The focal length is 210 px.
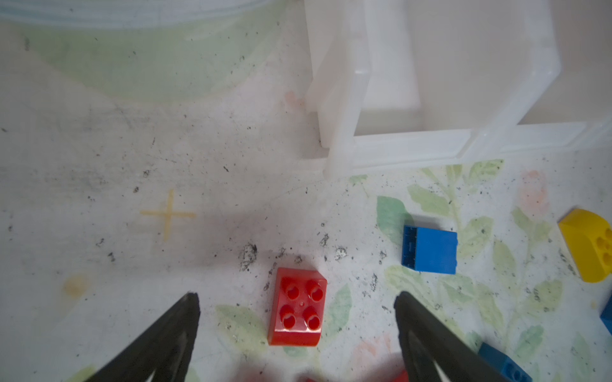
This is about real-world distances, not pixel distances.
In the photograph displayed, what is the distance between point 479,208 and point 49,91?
33.3 centimetres

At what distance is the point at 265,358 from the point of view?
0.146 meters

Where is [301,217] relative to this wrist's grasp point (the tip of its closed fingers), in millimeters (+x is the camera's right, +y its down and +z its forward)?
(1, -28, 64)

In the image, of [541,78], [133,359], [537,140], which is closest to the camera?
[133,359]

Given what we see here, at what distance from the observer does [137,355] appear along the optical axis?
63 millimetres

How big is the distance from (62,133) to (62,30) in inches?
2.47

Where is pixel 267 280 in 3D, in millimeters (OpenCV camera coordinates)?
(-22, 63, 150)

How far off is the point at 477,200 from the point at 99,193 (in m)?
0.294

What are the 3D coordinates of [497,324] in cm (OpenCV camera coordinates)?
(17.5, 11.5, 18.9)

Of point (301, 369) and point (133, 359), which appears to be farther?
point (301, 369)

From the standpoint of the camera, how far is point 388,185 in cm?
17.7

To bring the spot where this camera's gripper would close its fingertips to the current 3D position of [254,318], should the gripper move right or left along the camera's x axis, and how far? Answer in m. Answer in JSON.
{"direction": "left", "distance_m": 0.031}

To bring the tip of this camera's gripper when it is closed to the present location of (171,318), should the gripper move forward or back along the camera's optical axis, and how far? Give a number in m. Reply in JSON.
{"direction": "back", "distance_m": 0.018}

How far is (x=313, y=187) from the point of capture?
163 mm

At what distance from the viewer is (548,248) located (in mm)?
211

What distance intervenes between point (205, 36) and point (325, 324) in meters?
0.214

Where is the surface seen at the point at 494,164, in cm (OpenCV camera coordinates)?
(18.6, -1.9, 20.4)

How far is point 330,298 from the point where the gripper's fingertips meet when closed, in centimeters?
7.3

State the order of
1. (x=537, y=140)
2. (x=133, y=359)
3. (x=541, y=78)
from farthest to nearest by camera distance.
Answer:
1. (x=537, y=140)
2. (x=541, y=78)
3. (x=133, y=359)

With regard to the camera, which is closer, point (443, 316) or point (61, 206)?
point (61, 206)

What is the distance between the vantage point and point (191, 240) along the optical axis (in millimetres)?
141

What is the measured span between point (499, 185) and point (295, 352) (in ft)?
0.751

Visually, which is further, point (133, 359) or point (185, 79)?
point (185, 79)

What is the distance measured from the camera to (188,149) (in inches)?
5.73

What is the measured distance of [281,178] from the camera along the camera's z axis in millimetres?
158

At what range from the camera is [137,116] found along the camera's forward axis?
14.0 centimetres
